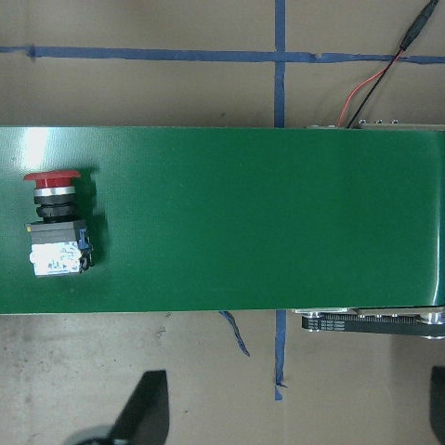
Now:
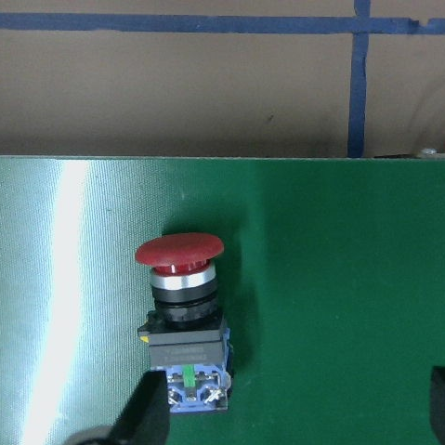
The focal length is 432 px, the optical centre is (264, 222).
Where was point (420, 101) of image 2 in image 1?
[319, 103]
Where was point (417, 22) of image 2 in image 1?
[315, 55]
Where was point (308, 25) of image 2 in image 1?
[246, 56]
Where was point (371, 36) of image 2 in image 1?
[286, 63]
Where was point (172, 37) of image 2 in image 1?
[159, 63]
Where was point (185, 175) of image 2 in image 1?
[169, 137]
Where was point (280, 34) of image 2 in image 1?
[228, 62]
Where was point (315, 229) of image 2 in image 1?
[247, 170]
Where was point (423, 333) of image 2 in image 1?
[315, 233]
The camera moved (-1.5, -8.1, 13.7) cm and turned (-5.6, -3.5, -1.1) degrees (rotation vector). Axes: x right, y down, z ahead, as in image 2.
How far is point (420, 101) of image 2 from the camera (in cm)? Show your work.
Match in image 1: (319, 103)
Lens distortion: small
With the camera's turn undone = (319, 103) rotated by (5.6, 3.5, 1.1) degrees = (351, 56)
Shift in x = 351 - 420 = -69 px
Pixels from centre = 351 - 264 = 87 px
Depth = (focal length * move right - pixels from centre * move ahead) / shift = (432 * (-1.5) - 87 * 13.7) / (-69) = (-648 - 1191.9) / (-69) = -1839.9 / (-69) = 26.7 cm
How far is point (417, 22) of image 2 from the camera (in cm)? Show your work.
Match in image 1: (315, 55)
Lens distortion: small
With the camera's turn undone = (315, 55) rotated by (5.6, 3.5, 1.1) degrees = (349, 4)
Shift in x = 349 - 417 = -68 px
Pixels from centre = 349 - 264 = 85 px
Depth = (focal length * move right - pixels from centre * move ahead) / shift = (432 * (-1.5) - 85 * 13.7) / (-68) = (-648 - 1164.5) / (-68) = -1812.5 / (-68) = 26.7 cm
